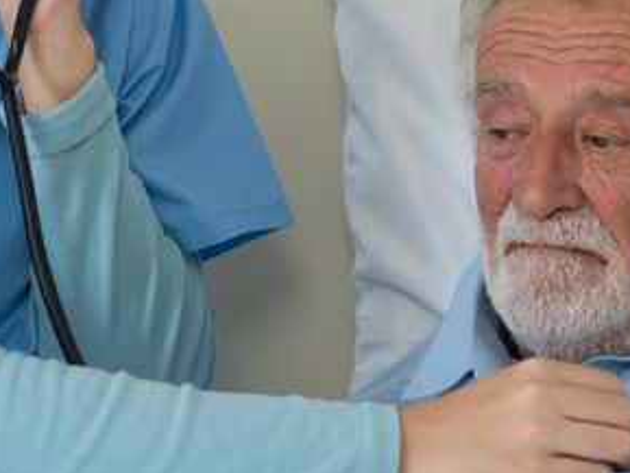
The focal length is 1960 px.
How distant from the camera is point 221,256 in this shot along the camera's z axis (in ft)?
6.28

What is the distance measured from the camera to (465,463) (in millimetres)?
1353

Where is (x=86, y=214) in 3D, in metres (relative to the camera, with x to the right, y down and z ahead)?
(-0.18, -0.02, 1.57)

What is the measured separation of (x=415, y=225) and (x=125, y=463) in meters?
0.54

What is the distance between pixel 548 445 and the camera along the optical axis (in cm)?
134

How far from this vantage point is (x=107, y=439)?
53.1 inches

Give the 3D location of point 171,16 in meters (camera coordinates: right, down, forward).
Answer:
(-0.13, -0.19, 1.72)

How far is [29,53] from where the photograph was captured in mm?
1537

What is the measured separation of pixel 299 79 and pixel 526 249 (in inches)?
16.9

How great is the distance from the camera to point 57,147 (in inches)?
60.4

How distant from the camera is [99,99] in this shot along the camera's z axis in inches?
61.1

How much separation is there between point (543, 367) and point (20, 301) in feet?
1.60

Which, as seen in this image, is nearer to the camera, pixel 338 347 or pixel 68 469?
pixel 68 469

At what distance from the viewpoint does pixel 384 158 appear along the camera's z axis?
6.00 feet

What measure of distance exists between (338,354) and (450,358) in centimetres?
26

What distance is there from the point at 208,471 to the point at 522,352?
0.40 metres

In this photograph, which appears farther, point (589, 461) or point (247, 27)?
point (247, 27)

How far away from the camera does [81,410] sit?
1350 mm

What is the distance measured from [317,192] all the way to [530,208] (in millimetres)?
384

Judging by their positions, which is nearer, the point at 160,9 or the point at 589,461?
the point at 589,461

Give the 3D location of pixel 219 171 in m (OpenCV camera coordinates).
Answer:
(-0.08, -0.06, 1.72)
